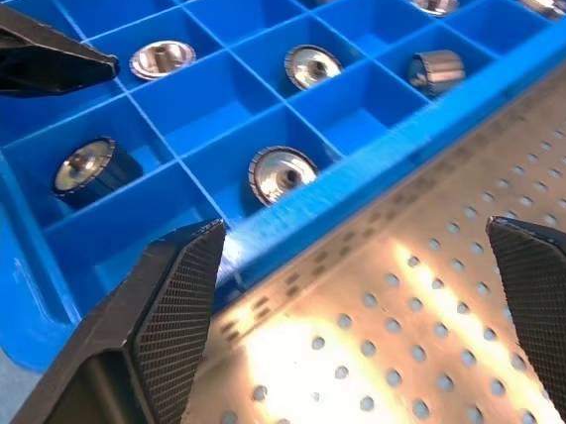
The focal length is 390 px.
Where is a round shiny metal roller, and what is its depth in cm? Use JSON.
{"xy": [281, 168], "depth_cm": 19.4}
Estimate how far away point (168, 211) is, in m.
0.191
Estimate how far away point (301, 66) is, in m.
0.237
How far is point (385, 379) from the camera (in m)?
0.169
